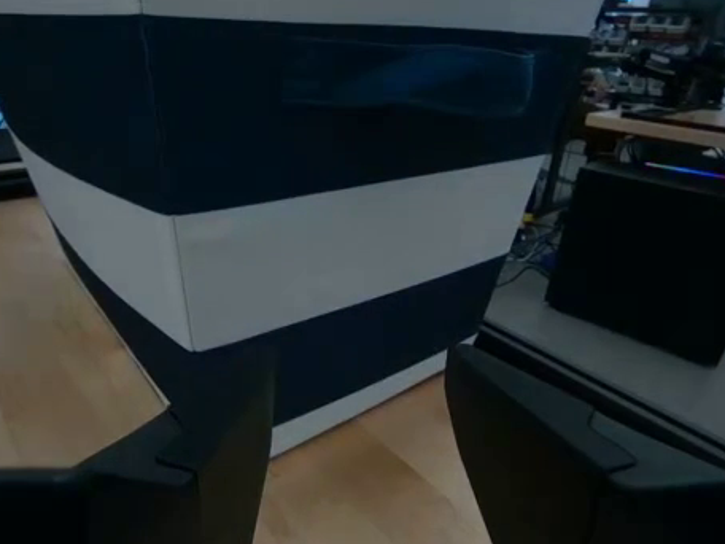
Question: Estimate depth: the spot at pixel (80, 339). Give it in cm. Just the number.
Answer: 36.2

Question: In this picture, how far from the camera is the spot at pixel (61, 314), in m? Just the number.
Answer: 0.390

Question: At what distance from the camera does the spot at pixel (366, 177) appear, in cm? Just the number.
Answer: 23.0

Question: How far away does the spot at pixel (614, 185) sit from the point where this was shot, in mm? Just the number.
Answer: 2022

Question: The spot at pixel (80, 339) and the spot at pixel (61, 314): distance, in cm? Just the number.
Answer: 4.6

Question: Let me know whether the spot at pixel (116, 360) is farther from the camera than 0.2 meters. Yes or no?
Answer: yes

